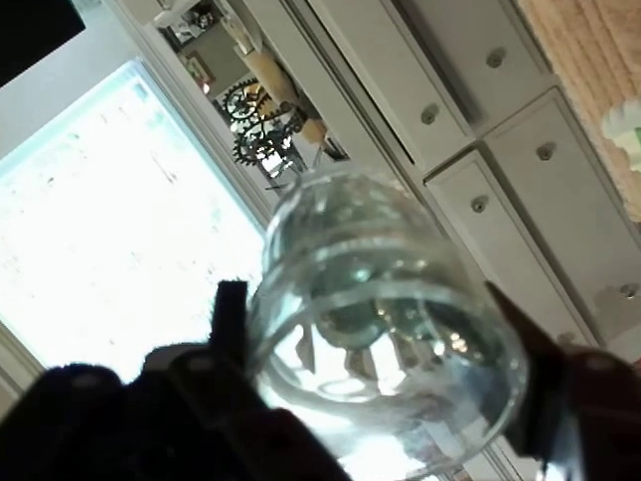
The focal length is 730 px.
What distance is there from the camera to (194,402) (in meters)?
0.111

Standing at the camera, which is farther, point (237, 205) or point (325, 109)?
point (237, 205)

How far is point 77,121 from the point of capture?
215.0 cm

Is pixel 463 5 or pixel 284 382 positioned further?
pixel 463 5

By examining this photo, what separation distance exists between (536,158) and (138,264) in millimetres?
1232

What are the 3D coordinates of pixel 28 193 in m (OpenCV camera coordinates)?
(-0.919, -0.150, 2.201)

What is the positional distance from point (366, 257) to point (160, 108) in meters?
2.094

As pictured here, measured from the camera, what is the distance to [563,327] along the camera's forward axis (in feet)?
6.144

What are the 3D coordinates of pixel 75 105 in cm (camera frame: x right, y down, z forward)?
(-73.3, -40.4, 210.7)

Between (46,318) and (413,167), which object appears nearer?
(413,167)

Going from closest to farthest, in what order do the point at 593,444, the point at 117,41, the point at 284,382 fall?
the point at 593,444
the point at 284,382
the point at 117,41

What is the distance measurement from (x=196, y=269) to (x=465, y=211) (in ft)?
3.133

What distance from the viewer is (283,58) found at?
164.0 centimetres

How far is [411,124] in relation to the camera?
5.385 feet

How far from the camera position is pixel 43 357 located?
7.732 ft

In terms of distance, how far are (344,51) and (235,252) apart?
918mm

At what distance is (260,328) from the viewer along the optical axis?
152 millimetres

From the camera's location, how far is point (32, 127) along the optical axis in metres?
2.098

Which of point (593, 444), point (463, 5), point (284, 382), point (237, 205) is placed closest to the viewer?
point (593, 444)

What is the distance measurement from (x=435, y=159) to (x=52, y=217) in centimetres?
123.9

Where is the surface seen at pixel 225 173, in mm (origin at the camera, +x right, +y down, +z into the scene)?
(-285, -200, 2150)

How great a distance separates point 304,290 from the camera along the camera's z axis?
15.4 cm

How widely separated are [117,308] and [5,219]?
1.516ft
